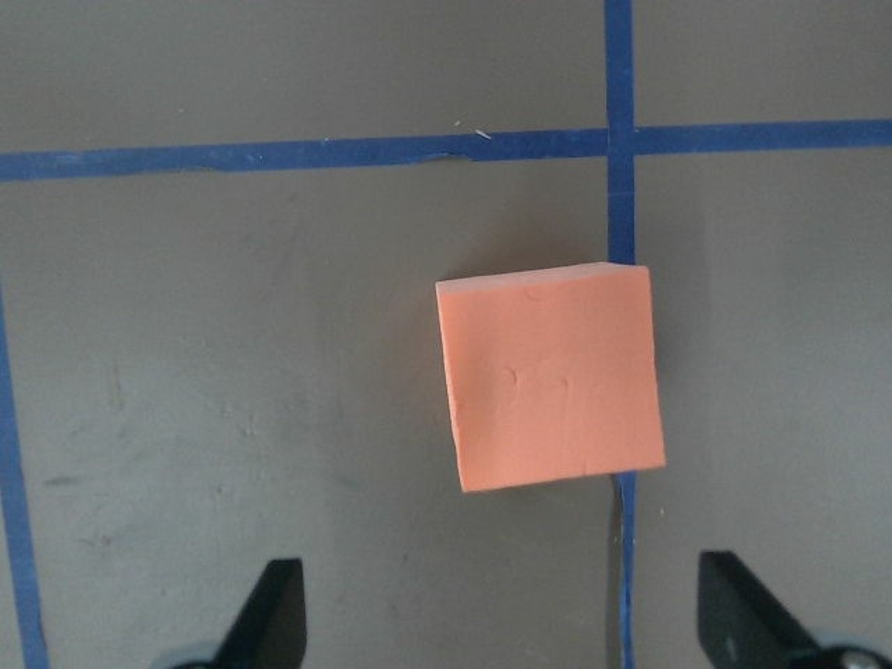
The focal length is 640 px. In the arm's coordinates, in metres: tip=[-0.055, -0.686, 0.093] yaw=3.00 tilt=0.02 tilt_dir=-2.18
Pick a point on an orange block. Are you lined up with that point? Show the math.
Orange block: pixel (547, 347)
Going straight down, the gripper lands at: (478, 467)
Offset right in the image ≈ 0.017 m
Offset up in the image ≈ 0.053 m
Image right, in the arm's axes = (cos(yaw), sin(yaw)) = (cos(3.00), sin(3.00)) = (-0.990, 0.141)
Image up, in the arm's axes = (-sin(yaw), cos(yaw)) = (-0.141, -0.990)
Move = offset right × image right + offset up × image up = 0.017 × (-0.990, 0.141) + 0.053 × (-0.141, -0.990) = (-0.024, -0.050) m
Goal = tip + move = (-0.055, -0.686) + (-0.024, -0.050) = (-0.079, -0.736) m
Distance to move = √((-0.024)² + (-0.050)²) = 0.055 m
Lined up (within 0.02 m)? 0.055 ≥ 0.02, so no
